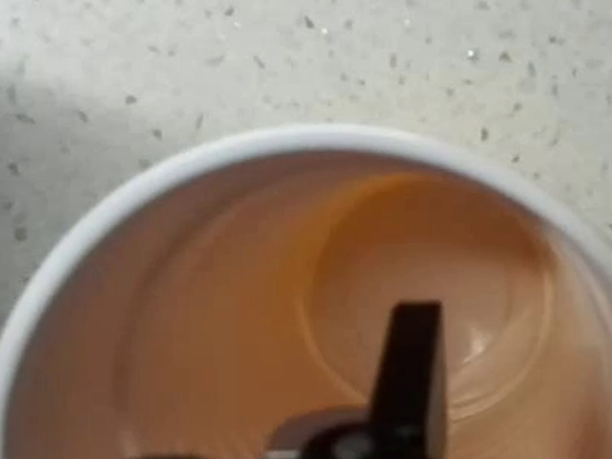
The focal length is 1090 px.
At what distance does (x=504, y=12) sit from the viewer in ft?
0.792

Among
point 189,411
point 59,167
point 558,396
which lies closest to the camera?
point 189,411

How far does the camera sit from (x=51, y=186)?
0.268 meters

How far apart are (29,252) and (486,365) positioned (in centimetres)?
11.0

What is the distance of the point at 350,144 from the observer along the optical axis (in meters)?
0.133

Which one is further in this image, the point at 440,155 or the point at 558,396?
the point at 558,396

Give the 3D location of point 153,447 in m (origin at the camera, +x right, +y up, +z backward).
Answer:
(-0.024, -0.035, -0.183)

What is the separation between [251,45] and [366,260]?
55mm

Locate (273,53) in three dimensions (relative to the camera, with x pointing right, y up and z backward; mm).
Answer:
(-7, 40, -253)

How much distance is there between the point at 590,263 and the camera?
136mm

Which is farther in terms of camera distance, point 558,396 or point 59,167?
point 59,167

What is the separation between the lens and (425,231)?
0.253 m

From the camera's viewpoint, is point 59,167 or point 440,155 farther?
point 59,167

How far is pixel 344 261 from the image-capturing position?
0.257 m

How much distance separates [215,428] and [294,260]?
57 mm

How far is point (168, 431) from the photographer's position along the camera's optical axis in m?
0.190

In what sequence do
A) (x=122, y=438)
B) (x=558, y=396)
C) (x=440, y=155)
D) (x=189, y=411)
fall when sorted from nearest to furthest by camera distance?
(x=440, y=155) < (x=122, y=438) < (x=189, y=411) < (x=558, y=396)

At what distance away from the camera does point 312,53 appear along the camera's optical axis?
25.2cm

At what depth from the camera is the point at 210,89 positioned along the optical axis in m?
0.258

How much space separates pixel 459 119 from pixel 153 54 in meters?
0.071

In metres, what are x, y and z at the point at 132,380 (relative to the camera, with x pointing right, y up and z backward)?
(-0.026, -0.023, -0.178)

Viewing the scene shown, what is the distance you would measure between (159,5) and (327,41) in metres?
0.039

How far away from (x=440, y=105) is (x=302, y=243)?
0.145 feet
